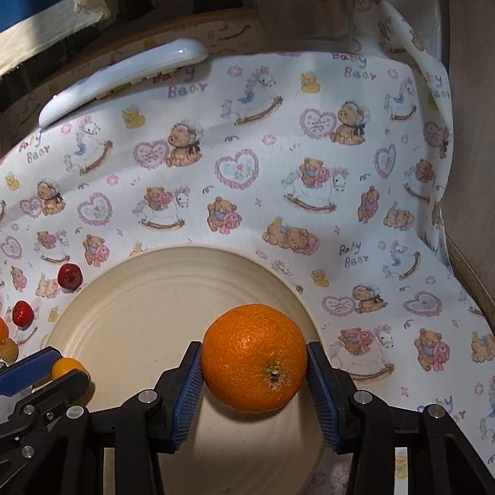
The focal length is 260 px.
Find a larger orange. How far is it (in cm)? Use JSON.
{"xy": [254, 350], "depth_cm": 9.6}
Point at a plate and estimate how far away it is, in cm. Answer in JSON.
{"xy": [239, 469], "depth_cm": 10.5}
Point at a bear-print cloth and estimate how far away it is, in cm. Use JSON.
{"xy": [325, 185], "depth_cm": 18.6}
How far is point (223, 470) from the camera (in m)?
0.105
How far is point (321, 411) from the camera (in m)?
0.083
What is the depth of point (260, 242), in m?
0.224
